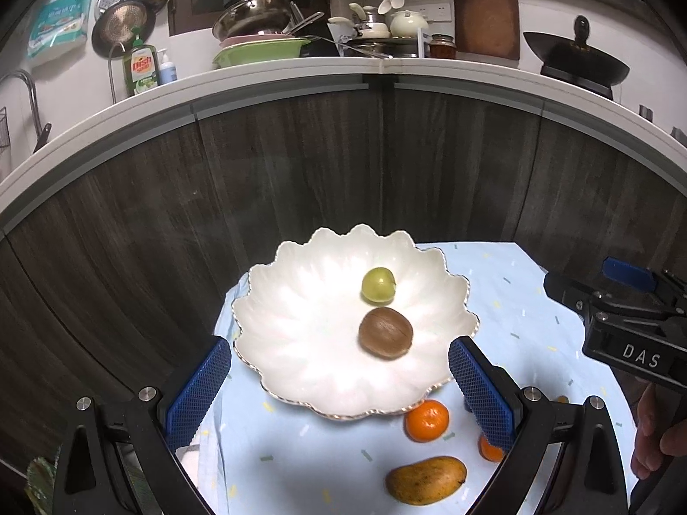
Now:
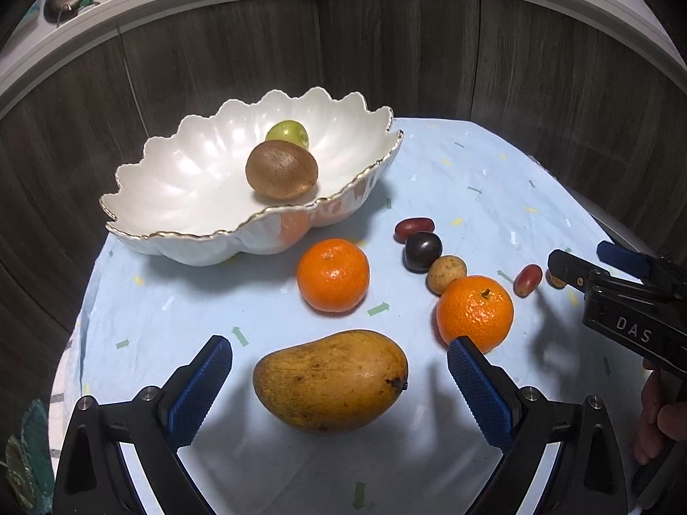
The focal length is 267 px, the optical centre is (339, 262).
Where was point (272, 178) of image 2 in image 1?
[382, 344]
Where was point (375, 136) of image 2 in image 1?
[454, 300]
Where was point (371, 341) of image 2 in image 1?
[453, 464]
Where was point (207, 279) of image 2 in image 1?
hidden
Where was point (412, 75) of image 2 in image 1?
[469, 188]
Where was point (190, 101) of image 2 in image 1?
[266, 199]
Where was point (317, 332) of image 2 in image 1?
[415, 451]
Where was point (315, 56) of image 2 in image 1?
[377, 150]
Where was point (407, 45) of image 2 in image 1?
[468, 159]
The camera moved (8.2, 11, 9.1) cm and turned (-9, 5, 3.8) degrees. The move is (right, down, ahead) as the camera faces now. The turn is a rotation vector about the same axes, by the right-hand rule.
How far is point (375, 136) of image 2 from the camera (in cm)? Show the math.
Same point in image 1: (454, 300)
Lens distortion: too large to triangulate
Depth ~ 23.2 cm
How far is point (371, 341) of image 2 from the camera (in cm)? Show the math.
Same point in image 1: (453, 464)
Lens distortion: too large to triangulate
Depth ~ 11.9 cm
